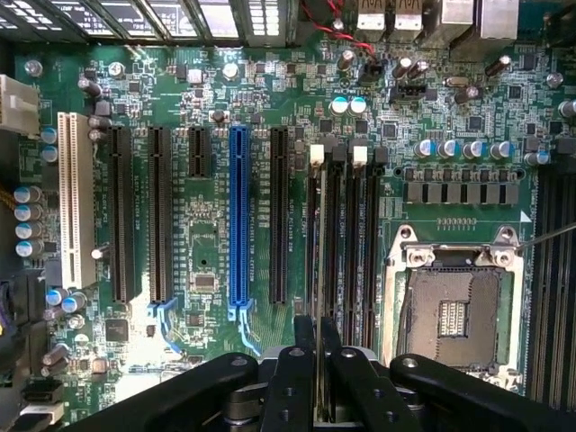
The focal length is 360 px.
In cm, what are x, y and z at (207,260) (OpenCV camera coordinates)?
(-4.3, 2.2, 18.9)

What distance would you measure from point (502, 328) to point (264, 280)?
0.442 ft

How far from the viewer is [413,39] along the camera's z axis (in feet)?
0.579

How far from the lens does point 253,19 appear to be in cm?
15.2

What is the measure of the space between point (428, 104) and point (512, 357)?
14.7cm

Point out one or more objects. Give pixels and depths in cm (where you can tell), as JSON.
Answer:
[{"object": "motherboard", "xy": [206, 98], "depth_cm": 18.3}, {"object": "ram", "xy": [319, 270]}]

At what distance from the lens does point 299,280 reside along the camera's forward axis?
190 millimetres

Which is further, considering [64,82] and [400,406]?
[64,82]

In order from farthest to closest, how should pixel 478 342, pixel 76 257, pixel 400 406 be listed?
pixel 478 342 → pixel 76 257 → pixel 400 406

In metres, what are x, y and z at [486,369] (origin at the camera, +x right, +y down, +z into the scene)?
(0.110, 0.083, 0.194)

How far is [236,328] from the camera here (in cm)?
19.2

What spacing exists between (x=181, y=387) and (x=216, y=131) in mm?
132

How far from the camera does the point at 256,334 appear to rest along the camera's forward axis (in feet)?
0.633

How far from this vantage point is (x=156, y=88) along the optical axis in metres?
0.182

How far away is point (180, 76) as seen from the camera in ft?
0.594

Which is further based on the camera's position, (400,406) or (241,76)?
(241,76)

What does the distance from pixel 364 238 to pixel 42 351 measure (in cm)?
18.1

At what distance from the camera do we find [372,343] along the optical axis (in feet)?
0.625
